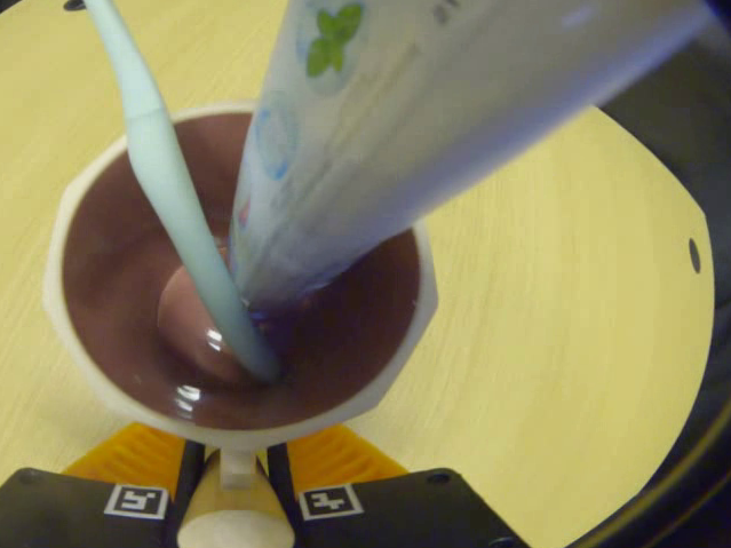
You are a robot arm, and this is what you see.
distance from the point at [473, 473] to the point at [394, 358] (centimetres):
19.5
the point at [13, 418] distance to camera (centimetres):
11.6
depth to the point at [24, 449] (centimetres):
11.4
